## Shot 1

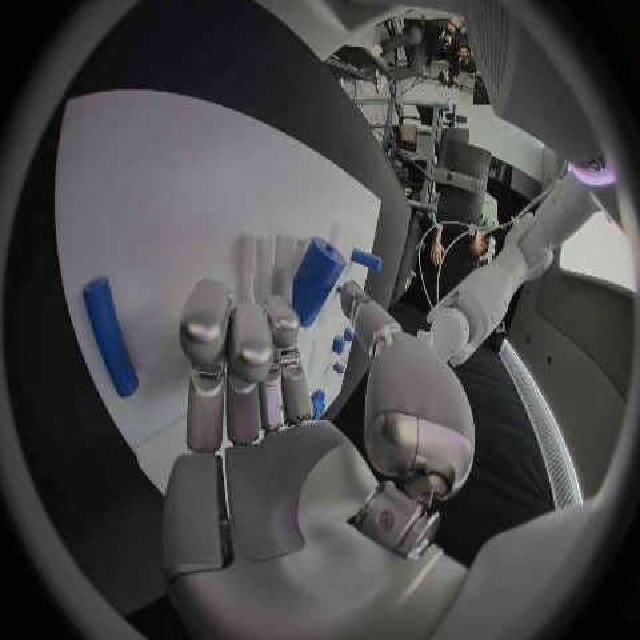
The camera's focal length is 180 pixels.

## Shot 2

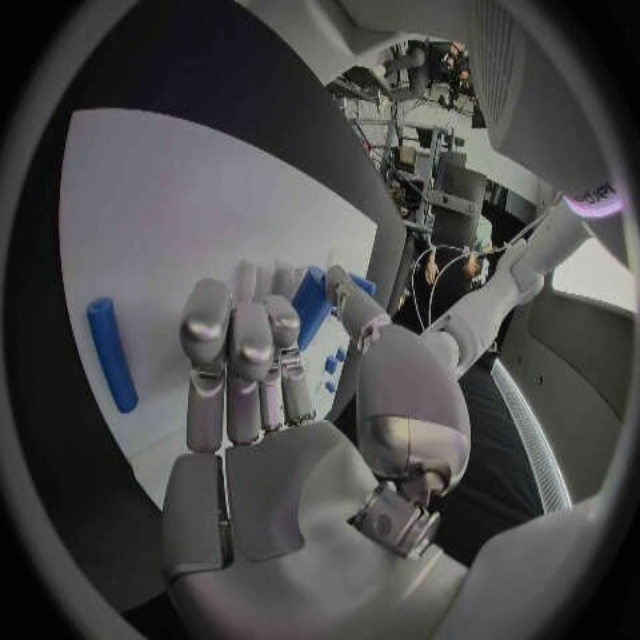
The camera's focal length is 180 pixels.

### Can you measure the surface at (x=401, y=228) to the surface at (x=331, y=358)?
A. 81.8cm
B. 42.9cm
B. 42.9cm

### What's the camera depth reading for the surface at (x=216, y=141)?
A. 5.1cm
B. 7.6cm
B. 7.6cm

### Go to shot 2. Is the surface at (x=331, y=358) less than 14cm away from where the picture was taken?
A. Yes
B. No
B. No

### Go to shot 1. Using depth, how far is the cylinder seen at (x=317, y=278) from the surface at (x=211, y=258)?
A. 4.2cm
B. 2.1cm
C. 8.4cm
C. 8.4cm

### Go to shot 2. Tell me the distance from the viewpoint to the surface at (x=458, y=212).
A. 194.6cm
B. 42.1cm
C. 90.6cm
C. 90.6cm

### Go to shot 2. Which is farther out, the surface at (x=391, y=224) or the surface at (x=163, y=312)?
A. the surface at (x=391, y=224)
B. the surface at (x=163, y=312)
A. the surface at (x=391, y=224)

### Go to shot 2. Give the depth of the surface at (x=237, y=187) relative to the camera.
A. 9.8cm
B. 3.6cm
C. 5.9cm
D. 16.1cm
A. 9.8cm

